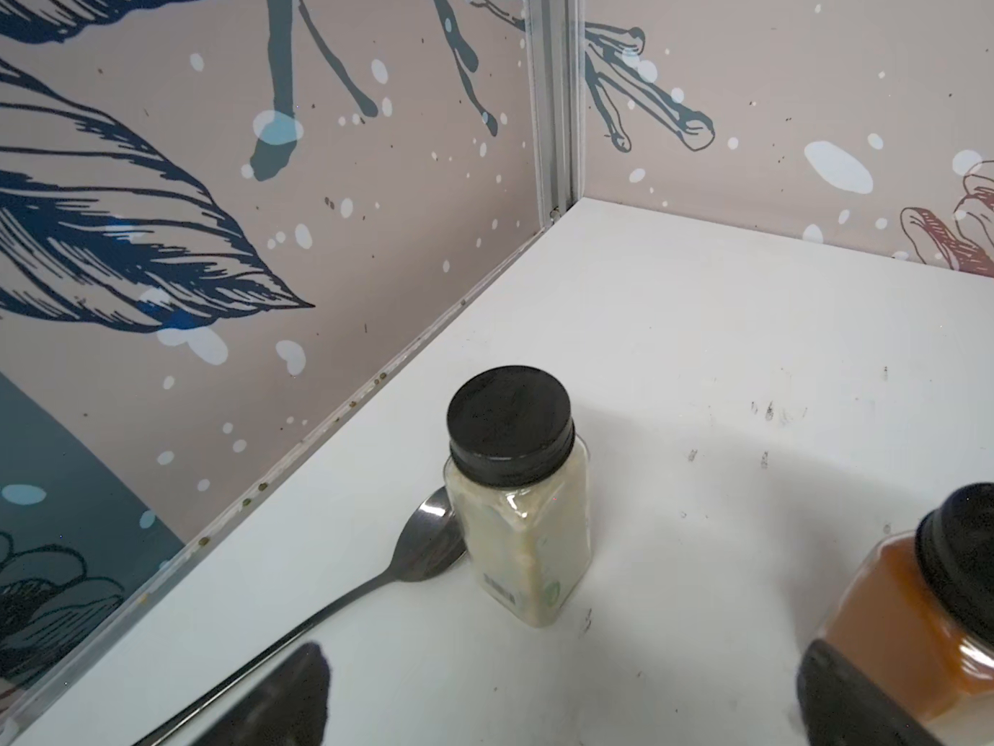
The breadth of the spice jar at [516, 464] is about 5.0 centimeters.
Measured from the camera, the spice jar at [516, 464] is 15.1 centimeters away.
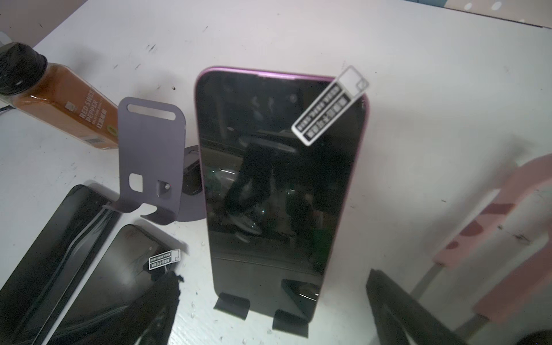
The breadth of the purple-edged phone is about 6.9 centimeters.
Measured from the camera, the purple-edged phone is 9.0 centimeters away.
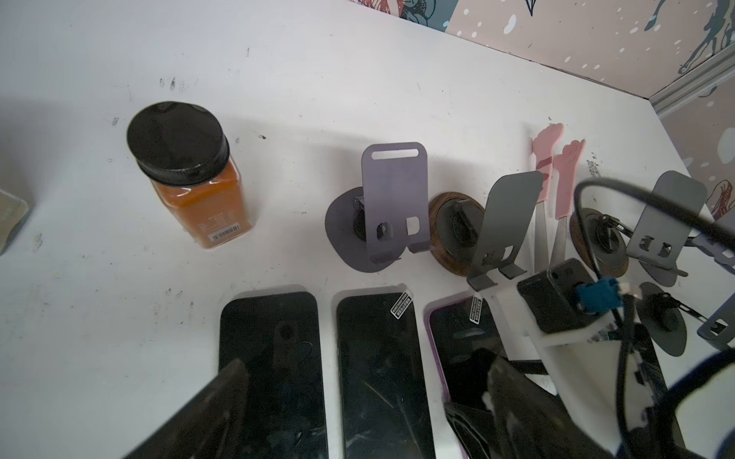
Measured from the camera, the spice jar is 13.0 centimeters away.
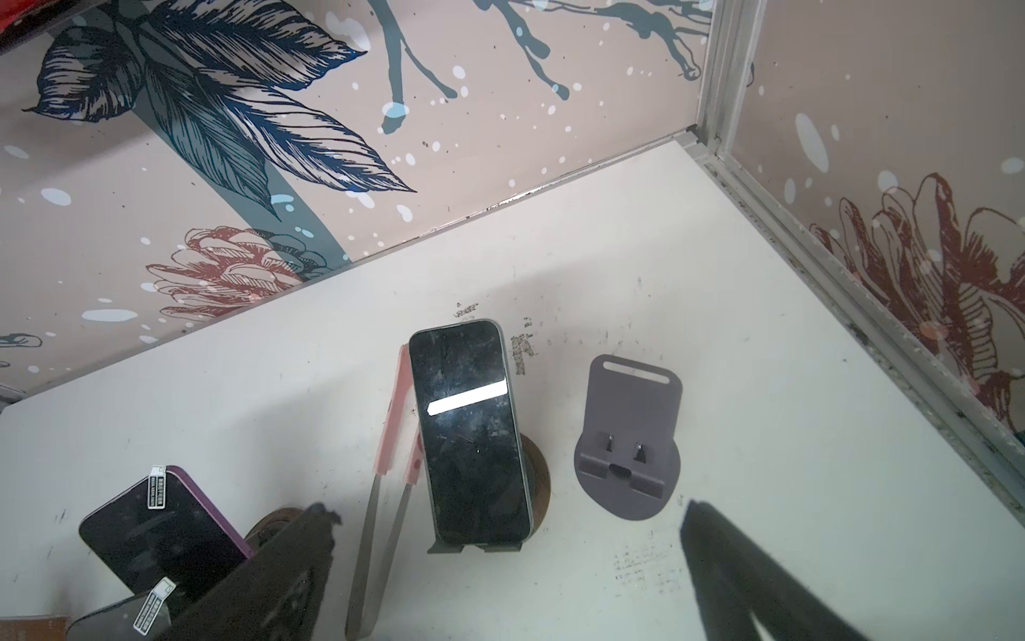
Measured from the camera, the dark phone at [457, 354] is 25.4 centimeters away.
